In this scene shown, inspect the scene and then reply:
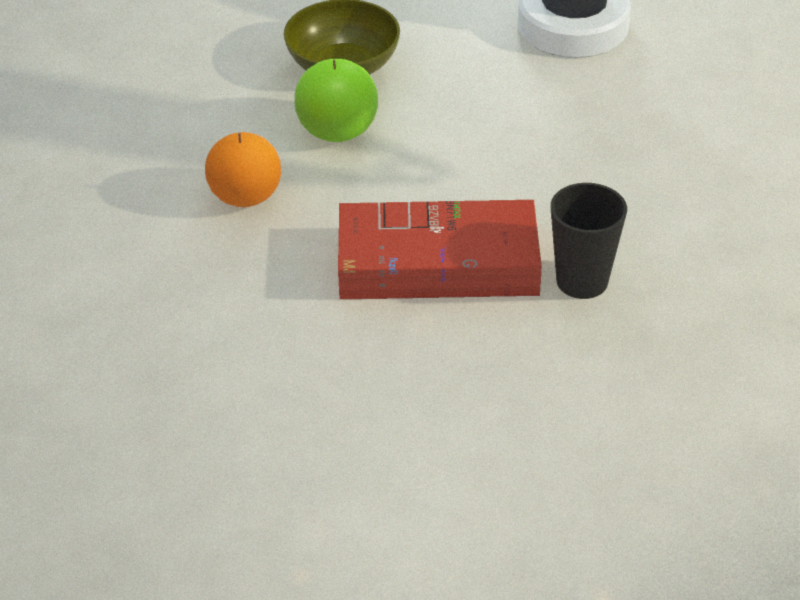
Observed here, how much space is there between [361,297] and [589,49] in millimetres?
431

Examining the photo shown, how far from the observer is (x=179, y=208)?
153.6cm

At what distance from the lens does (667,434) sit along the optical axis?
132.3cm

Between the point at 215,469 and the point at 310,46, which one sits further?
the point at 310,46

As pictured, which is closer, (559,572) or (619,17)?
(559,572)

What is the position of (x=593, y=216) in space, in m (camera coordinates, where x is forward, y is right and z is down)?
(1.436, 0.172, -0.074)

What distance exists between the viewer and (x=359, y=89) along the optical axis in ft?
5.119

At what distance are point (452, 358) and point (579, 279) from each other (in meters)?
0.135

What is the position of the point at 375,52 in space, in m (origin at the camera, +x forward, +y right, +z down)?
(1.704, -0.026, -0.261)

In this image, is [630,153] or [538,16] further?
[538,16]

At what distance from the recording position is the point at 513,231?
145.1 centimetres

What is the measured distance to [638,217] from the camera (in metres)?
1.519

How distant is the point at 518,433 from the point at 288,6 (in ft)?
2.180

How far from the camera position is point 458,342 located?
4.602ft

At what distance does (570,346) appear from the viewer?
1398 mm

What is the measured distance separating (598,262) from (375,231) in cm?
20.2

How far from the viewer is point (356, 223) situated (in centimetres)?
146.2
